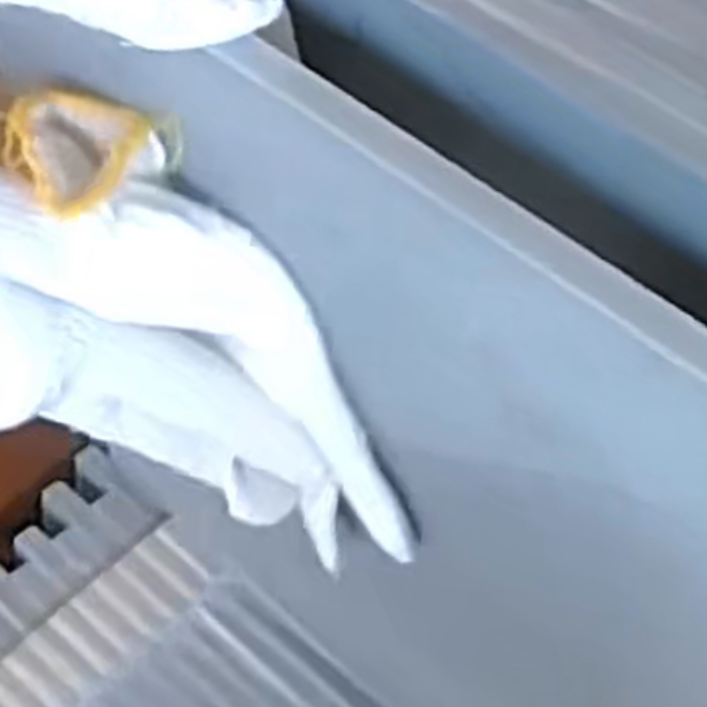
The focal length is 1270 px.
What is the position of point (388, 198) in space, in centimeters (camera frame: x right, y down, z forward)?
(0.8, -3.4, 27.8)

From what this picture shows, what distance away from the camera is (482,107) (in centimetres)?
30.8

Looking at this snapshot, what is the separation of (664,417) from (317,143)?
0.10m

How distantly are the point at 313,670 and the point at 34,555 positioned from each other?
0.13 metres

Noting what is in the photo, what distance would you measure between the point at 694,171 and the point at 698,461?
0.07m

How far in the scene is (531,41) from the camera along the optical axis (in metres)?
0.30

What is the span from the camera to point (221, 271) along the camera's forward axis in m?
0.34

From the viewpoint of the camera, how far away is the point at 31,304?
0.34m

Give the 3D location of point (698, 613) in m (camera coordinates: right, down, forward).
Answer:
(0.082, 0.061, 0.302)

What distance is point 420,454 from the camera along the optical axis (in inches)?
13.84

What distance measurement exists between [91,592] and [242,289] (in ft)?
0.81

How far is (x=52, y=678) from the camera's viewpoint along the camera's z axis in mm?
533

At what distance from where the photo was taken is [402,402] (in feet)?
1.11

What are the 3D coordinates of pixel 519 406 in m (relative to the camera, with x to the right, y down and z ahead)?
(0.039, 0.012, 0.300)

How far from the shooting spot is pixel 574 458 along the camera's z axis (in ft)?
0.98

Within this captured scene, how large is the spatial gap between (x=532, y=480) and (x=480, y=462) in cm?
1.5

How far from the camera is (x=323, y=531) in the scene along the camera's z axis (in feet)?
1.31

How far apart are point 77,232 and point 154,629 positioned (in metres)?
0.26
